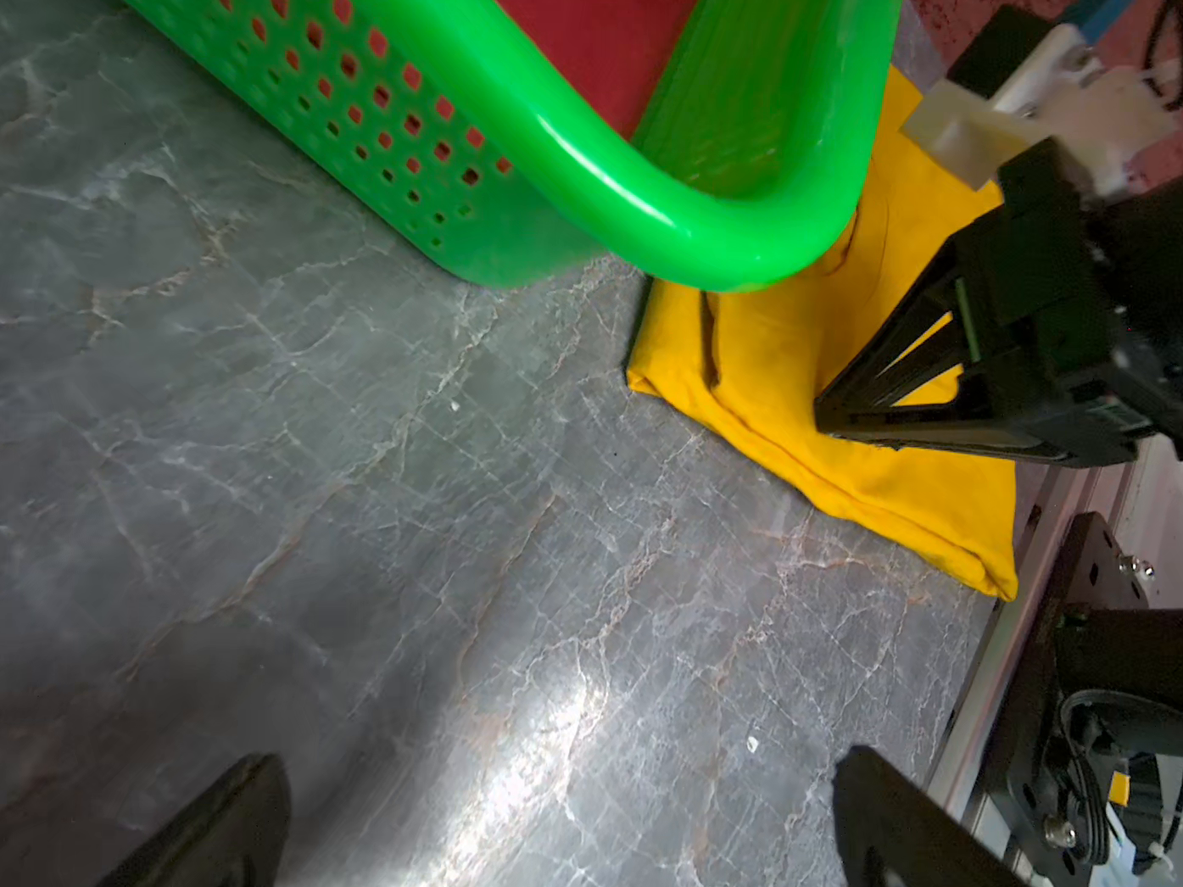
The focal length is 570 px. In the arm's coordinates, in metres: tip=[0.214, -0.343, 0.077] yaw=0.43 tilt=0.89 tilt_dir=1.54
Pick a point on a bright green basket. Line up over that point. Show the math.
Bright green basket: pixel (629, 204)
Where the gripper would land: (438, 726)
Gap right in the picture ≈ -0.004 m
Gap up in the picture ≈ 0.083 m
Picture right, in the arm's axes = (cos(yaw), sin(yaw)) = (cos(0.43), sin(0.43)) = (0.909, 0.417)
Picture up, in the arm's axes = (-sin(yaw), cos(yaw)) = (-0.417, 0.909)
Move = gap right × picture right + gap up × picture up = -0.004 × (0.909, 0.417) + 0.083 × (-0.417, 0.909) = (-0.038, 0.074) m
New position = tip + move = (0.214, -0.343) + (-0.038, 0.074) = (0.176, -0.269) m
Distance to move = √((-0.038)² + 0.074²) = 0.083 m
Already lined up (within 0.02 m)? 0.083 ≥ 0.02, so no
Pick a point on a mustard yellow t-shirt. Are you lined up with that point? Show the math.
Mustard yellow t-shirt: pixel (761, 362)
Where the gripper would land: (438, 726)
Gap right in the picture ≈ 0.120 m
Gap up in the picture ≈ 0.120 m
Picture right, in the arm's axes = (cos(yaw), sin(yaw)) = (cos(0.43), sin(0.43)) = (0.909, 0.417)
Picture up, in the arm's axes = (-sin(yaw), cos(yaw)) = (-0.417, 0.909)
Move = gap right × picture right + gap up × picture up = 0.120 × (0.909, 0.417) + 0.120 × (-0.417, 0.909) = (0.059, 0.159) m
New position = tip + move = (0.214, -0.343) + (0.059, 0.159) = (0.273, -0.184) m
Distance to move = √(0.059² + 0.159²) = 0.170 m
Lined up (within 0.02 m)? 0.170 ≥ 0.02, so no
